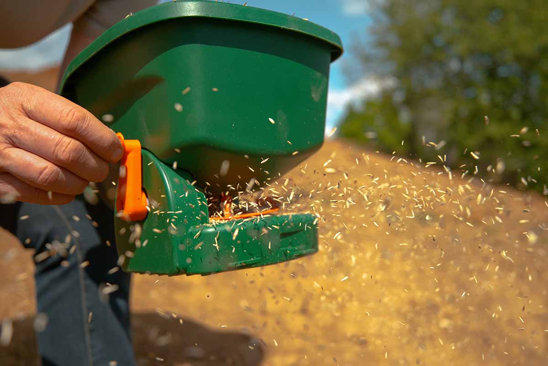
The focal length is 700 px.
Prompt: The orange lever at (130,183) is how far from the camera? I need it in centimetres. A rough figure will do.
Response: 55 cm.

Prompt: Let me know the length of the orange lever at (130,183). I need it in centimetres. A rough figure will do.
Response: 6 cm.

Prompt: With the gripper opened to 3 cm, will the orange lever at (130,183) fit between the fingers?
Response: Yes.

